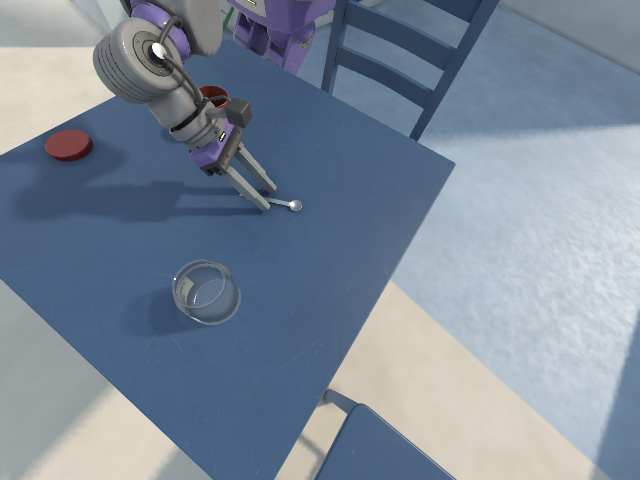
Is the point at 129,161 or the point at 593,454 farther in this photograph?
the point at 593,454

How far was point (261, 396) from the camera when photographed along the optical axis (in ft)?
1.143

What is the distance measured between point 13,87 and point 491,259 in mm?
2890

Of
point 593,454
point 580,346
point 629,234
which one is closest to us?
point 593,454

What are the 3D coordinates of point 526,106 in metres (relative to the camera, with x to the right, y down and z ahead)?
(1.636, -1.058, 2.051)

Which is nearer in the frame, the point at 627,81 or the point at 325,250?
the point at 325,250

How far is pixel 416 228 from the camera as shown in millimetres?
501

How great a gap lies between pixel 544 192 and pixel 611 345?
0.901 m

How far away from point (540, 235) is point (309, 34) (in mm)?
1576

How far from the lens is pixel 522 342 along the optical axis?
1.183 meters

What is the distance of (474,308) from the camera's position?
123.1 cm

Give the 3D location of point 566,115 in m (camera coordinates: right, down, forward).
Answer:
(1.960, -0.990, 2.059)

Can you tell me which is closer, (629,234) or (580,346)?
(580,346)

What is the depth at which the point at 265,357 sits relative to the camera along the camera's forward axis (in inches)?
14.57

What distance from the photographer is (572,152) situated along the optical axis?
1.855m

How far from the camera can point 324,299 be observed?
41.8cm

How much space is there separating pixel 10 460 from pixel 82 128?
1.092 metres

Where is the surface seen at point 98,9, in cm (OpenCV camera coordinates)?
(-141.4, -147.1, 165.3)

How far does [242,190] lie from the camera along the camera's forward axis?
422 mm

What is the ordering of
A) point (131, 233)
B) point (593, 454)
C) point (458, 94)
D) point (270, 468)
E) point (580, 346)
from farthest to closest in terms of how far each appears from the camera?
point (458, 94), point (580, 346), point (593, 454), point (131, 233), point (270, 468)

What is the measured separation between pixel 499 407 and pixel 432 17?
3283mm

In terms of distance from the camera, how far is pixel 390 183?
545 millimetres

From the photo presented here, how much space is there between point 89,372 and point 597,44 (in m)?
4.647
